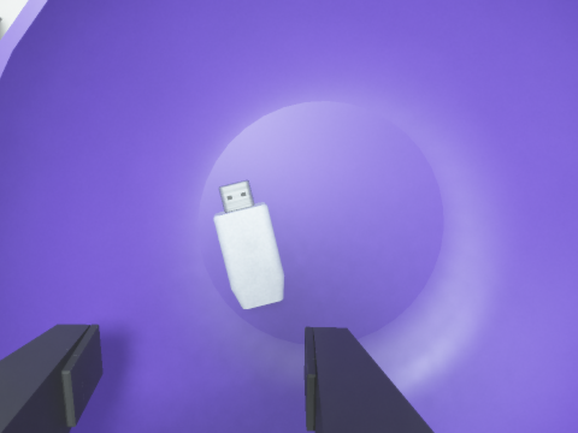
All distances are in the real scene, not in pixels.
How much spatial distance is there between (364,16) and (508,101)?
1.70 inches

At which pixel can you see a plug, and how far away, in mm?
(248, 247), 174 mm

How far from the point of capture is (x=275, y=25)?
169mm

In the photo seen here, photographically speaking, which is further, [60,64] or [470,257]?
[470,257]

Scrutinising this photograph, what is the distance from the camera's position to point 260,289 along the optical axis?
0.18m

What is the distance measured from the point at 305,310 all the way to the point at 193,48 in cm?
7.6

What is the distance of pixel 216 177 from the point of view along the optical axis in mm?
179

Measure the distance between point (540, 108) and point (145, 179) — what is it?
0.10 metres

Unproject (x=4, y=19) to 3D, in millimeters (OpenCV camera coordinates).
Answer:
(-74, -51, 172)

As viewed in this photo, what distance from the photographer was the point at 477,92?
17.6cm

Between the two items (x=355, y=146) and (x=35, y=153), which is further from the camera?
(x=355, y=146)

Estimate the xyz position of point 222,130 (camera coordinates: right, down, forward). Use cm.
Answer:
(-1.8, -2.3, 17.7)

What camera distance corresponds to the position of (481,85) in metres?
0.17

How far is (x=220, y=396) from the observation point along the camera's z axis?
18.1cm

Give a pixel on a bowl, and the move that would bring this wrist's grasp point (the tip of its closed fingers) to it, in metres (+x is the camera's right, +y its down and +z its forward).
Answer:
(370, 182), offset (0.040, -0.037, 0.043)

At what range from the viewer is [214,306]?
0.601 feet

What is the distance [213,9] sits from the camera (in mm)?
161
